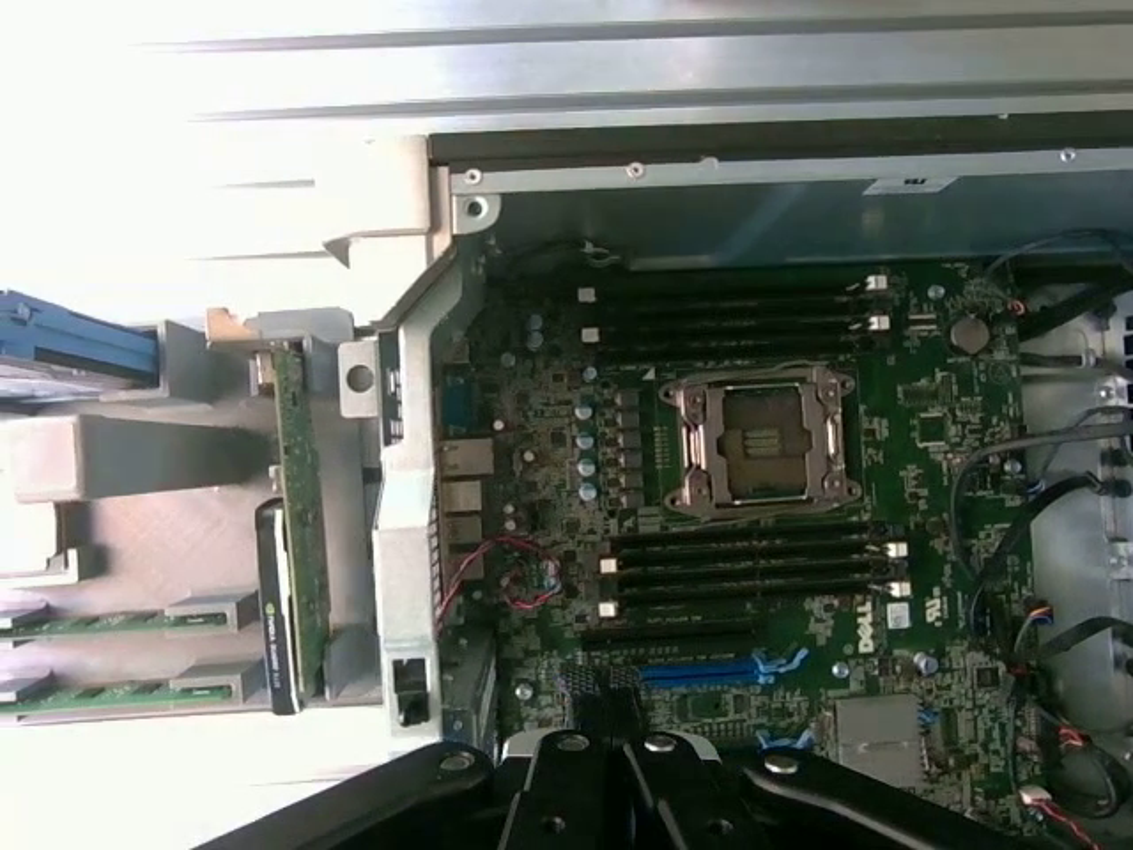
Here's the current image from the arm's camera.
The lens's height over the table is 376mm.
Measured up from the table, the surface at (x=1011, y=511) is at 16mm.
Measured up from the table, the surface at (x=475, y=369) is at 18mm.
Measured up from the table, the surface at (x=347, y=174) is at 167mm.
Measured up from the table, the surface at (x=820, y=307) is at 21mm.
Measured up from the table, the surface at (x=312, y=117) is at 0mm.
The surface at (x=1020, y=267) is 19mm above the table.
